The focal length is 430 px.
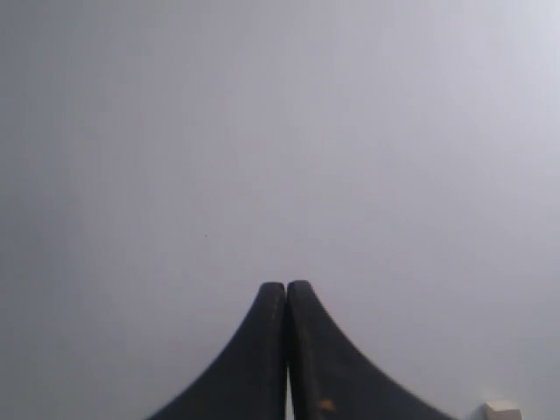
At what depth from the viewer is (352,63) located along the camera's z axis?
77.8cm

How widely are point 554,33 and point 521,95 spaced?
130 mm

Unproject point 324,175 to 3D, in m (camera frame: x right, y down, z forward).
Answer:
(0.080, -0.031, 0.760)

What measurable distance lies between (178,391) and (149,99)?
1.668 feet

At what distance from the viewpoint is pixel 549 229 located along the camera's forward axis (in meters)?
0.737

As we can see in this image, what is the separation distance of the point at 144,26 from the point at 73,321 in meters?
0.539

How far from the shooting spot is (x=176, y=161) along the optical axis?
77.1cm

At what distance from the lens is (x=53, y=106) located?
79.0 cm

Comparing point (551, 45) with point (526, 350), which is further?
point (551, 45)

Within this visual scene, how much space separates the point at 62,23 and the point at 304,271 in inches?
24.91

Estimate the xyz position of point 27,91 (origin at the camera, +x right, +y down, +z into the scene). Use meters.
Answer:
(-0.457, -0.185, 0.794)

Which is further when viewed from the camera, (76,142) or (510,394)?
(76,142)

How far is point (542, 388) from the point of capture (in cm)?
70.3

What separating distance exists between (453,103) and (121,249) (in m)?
0.638

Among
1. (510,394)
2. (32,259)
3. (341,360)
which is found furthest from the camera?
(32,259)

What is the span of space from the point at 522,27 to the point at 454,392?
25.22 inches

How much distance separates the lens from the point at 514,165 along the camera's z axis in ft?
2.464

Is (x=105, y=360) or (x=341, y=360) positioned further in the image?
(x=105, y=360)

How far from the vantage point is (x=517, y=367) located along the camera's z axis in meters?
0.710

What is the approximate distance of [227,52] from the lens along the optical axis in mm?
787

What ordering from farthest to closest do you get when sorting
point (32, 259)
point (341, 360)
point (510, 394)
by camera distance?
1. point (32, 259)
2. point (510, 394)
3. point (341, 360)

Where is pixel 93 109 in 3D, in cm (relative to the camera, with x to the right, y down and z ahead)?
(-33.5, -15.1, 78.6)

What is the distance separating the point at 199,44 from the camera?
2.594 feet
